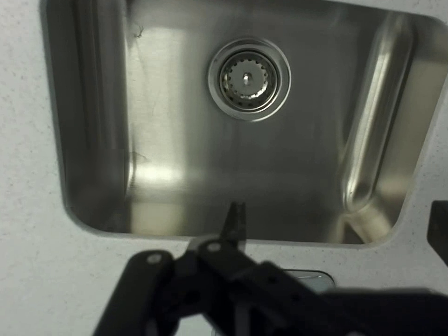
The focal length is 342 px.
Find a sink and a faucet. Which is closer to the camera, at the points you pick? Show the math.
Sink: at (296, 154), depth ~ 53.5 cm
Faucet: at (315, 280), depth ~ 42.8 cm
Comparison: 42.8 < 53.5
Closer to the camera: faucet
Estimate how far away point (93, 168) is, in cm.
45.8
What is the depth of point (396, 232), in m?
0.42
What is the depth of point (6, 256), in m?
0.38
